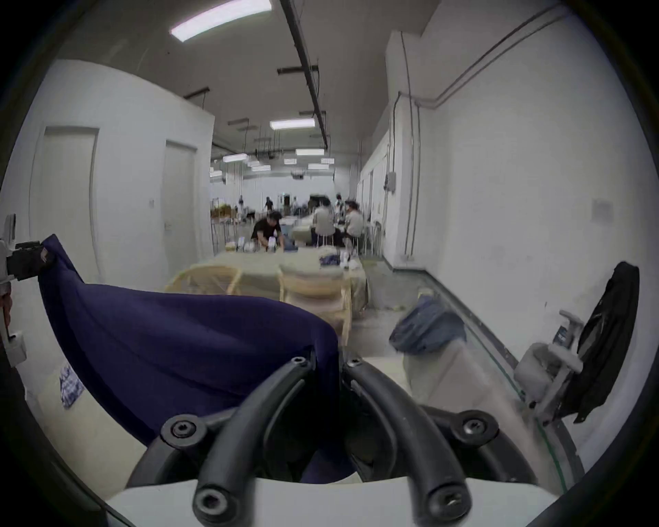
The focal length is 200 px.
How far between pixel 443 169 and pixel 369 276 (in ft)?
6.732

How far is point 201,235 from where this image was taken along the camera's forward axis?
3424 millimetres

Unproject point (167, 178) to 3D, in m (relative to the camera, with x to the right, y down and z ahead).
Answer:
(-2.553, -1.358, 2.184)

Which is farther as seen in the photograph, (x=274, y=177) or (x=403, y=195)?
(x=274, y=177)

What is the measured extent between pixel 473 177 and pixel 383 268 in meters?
2.243

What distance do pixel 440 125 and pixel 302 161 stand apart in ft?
13.966

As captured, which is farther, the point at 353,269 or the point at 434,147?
the point at 434,147

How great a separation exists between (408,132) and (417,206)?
1.321 meters

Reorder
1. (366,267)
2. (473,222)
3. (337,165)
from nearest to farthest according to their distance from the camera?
(473,222)
(366,267)
(337,165)

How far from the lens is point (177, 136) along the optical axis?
82.27 inches

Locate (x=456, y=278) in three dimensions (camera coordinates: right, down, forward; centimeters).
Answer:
(162.2, 18.6, 215.9)

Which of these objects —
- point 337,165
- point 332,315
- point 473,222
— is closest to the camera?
point 332,315

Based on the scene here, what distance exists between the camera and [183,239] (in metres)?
2.849

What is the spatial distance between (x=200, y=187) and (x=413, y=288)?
4264 mm

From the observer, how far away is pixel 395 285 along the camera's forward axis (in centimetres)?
283.6

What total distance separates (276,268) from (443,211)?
92.41 inches

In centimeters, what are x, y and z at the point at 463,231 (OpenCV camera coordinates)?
(162.0, -39.8, 199.1)

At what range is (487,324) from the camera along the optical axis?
1514 millimetres

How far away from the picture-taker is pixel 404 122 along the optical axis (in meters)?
2.597

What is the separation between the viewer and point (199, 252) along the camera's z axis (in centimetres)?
338.4

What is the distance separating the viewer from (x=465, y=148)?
67.28 inches

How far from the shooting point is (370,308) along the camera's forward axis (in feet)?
7.229

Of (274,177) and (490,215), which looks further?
(274,177)
